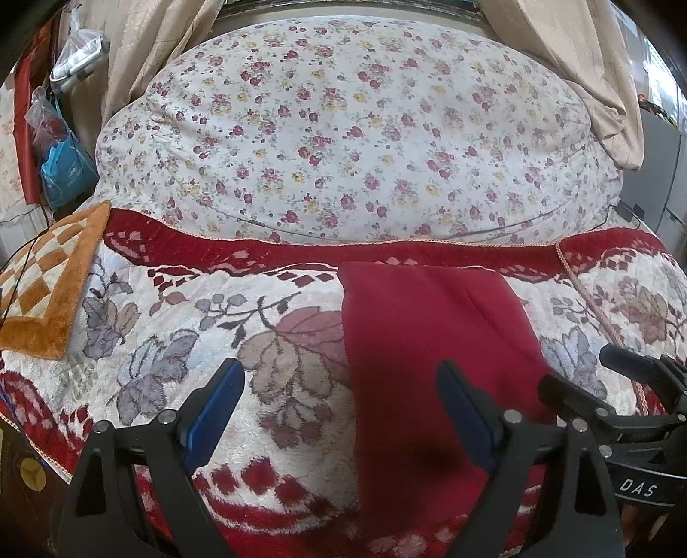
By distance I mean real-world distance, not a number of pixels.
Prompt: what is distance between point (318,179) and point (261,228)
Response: about 0.149 m

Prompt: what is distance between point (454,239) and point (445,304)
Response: about 0.316 m

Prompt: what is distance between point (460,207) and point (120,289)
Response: about 0.659 m

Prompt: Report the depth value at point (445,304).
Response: about 0.235 m

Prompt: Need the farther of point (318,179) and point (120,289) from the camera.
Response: point (318,179)

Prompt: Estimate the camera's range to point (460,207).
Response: about 0.475 m

